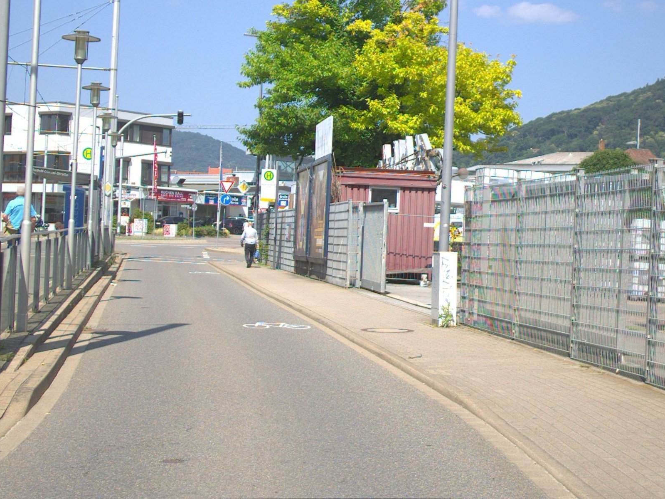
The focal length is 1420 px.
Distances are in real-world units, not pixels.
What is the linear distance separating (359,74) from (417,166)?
706 cm

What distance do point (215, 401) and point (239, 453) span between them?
2461 millimetres

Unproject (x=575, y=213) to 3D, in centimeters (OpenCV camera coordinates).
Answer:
(280, -42, 1641)

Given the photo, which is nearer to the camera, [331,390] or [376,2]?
[331,390]

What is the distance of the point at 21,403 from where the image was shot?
1102cm

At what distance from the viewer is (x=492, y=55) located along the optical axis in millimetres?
52561

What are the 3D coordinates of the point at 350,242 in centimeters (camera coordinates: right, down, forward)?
(45, -18, 3534)

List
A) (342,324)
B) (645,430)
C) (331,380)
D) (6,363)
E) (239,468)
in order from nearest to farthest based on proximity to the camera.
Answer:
(239,468) < (645,430) < (6,363) < (331,380) < (342,324)

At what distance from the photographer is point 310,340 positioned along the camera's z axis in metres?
18.6

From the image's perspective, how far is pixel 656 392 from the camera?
42.3 feet

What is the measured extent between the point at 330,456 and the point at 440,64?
42.4m

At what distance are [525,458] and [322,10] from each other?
44135mm

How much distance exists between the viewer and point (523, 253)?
20.2 metres

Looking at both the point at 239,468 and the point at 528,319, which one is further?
the point at 528,319

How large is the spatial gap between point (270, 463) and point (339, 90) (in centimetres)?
4549

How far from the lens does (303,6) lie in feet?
177

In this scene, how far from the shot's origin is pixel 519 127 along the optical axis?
5327cm

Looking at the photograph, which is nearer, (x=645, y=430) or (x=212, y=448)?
(x=212, y=448)

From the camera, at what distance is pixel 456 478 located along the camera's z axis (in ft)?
28.4

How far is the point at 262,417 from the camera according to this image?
11063mm

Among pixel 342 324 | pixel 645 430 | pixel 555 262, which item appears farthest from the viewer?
pixel 342 324

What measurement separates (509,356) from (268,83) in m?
40.9

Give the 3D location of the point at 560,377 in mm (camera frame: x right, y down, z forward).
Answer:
(2276, 1265, 14192)
